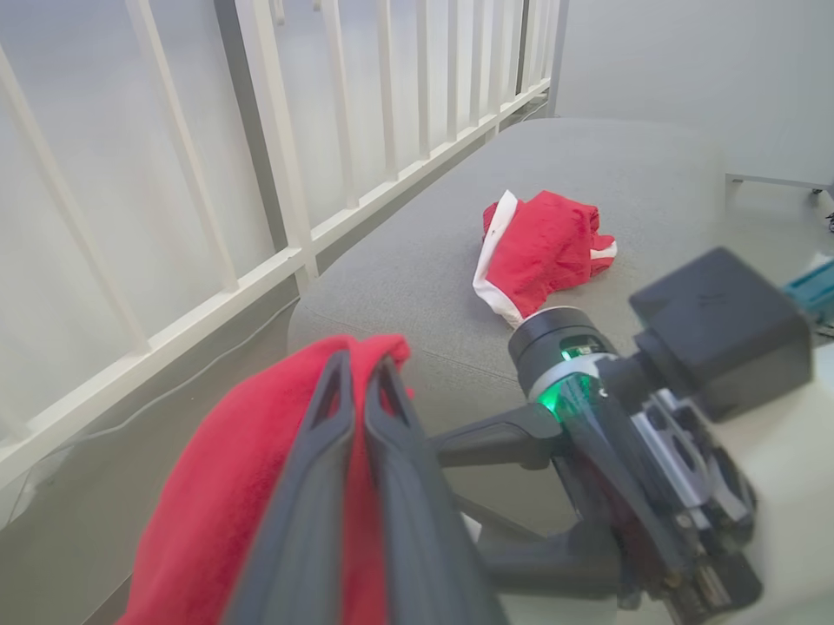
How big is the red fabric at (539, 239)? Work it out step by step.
Physical size ≈ 13.5 cm
Edges: (517, 202), (568, 288)
Size in pixels = sqrt((568 - 517)^2 + (288 - 202)^2) = 100 px
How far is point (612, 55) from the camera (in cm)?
139.6
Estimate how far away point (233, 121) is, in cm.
104.3
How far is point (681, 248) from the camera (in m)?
0.603
